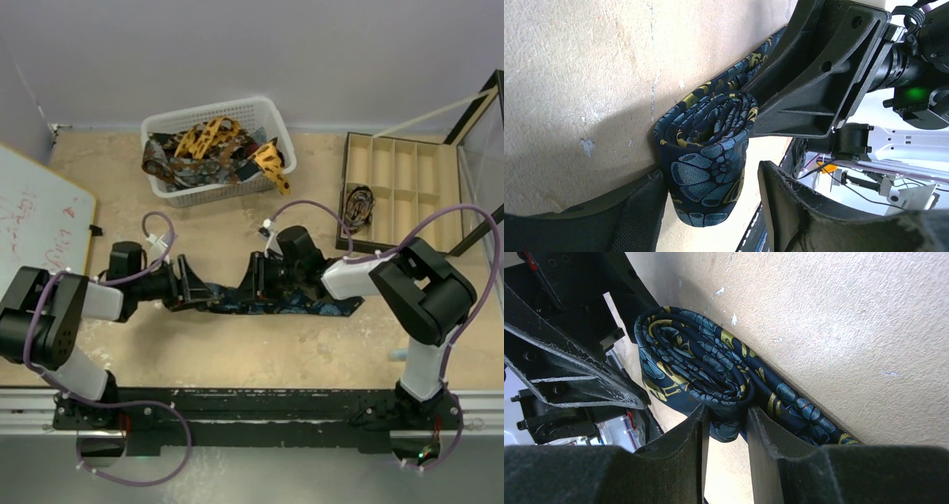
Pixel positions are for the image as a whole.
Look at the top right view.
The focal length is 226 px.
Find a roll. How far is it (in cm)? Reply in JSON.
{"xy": [711, 176], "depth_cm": 12.5}
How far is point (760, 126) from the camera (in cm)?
17.6
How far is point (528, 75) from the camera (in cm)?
8.0
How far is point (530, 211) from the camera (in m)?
0.09
